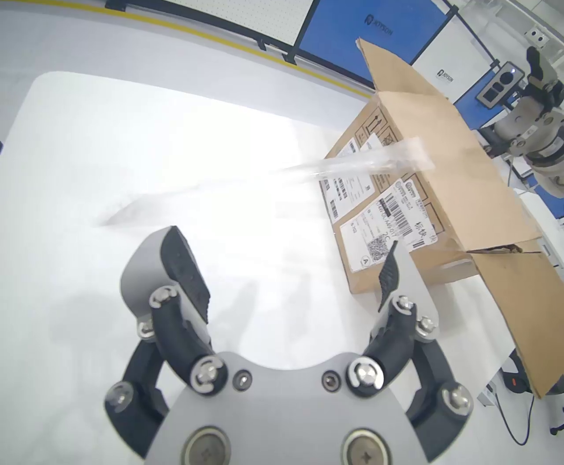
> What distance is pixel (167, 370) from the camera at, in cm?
about 18.9 centimeters
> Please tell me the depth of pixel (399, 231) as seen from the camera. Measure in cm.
about 26.5 centimeters
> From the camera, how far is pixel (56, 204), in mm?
about 200 millimeters
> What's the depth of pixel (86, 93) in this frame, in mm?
about 263 millimeters
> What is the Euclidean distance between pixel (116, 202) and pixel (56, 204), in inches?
about 2.1 inches
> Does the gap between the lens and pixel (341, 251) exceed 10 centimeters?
yep
